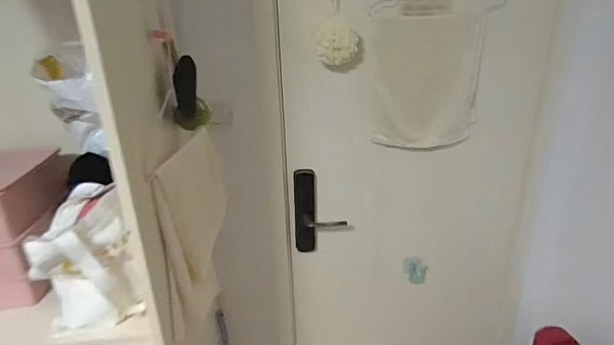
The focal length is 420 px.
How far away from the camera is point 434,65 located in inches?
53.12

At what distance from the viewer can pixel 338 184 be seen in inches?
55.19

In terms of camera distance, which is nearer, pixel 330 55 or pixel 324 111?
pixel 330 55

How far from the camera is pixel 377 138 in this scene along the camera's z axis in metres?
1.360

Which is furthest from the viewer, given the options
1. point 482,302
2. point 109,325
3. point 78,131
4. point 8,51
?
point 482,302

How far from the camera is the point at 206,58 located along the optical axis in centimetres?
121.1

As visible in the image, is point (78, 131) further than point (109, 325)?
Yes

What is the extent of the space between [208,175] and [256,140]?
32.7 centimetres

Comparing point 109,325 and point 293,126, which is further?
point 293,126

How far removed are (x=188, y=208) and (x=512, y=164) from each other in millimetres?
1201

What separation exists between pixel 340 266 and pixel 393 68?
0.901 meters

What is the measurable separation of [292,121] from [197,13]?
1.317 feet

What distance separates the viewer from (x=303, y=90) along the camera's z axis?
1.307m

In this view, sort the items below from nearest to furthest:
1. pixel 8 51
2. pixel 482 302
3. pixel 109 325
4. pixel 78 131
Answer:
pixel 109 325 → pixel 78 131 → pixel 8 51 → pixel 482 302

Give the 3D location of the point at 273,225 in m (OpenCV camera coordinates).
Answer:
(-0.111, 0.175, 1.383)

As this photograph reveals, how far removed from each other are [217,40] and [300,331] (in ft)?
4.130

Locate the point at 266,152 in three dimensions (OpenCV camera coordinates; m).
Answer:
(-0.126, -0.062, 1.321)

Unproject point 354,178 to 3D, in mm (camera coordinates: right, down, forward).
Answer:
(160, 21, 1406)

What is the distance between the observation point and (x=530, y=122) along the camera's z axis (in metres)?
1.480

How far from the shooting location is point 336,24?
3.820 feet

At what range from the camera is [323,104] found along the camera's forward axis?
1.328m

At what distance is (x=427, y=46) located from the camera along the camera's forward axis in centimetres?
133.3

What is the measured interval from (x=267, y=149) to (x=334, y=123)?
22.9 cm
